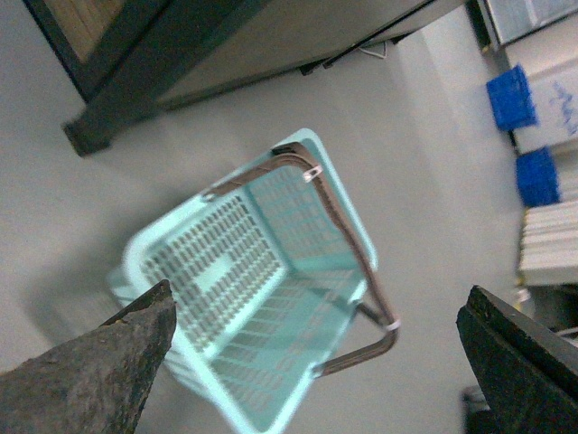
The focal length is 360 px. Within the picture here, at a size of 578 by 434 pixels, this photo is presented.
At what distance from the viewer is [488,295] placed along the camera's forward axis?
0.089m

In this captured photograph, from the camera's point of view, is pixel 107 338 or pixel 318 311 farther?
pixel 318 311

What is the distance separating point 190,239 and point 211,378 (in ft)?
0.902

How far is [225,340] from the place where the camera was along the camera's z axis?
0.625 metres

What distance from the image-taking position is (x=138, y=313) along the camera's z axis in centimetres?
8.6

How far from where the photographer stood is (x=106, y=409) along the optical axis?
7.2 cm

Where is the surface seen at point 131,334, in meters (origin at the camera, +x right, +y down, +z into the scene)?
(-0.035, 0.025, 0.079)

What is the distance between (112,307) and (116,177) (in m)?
0.201

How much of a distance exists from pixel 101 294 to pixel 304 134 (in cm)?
39.4

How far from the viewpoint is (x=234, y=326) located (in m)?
0.642

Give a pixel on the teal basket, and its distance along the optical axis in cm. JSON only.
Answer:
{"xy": [280, 203], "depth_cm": 69.8}

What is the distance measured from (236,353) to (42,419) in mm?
568

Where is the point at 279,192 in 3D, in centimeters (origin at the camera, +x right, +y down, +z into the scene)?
(-1.7, -5.6, 68.5)

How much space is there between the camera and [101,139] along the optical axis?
0.517 metres

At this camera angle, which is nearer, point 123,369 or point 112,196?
point 123,369

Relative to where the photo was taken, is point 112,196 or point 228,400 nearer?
point 228,400

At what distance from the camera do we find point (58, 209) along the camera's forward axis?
0.513 meters

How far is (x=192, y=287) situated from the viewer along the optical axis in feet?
1.981
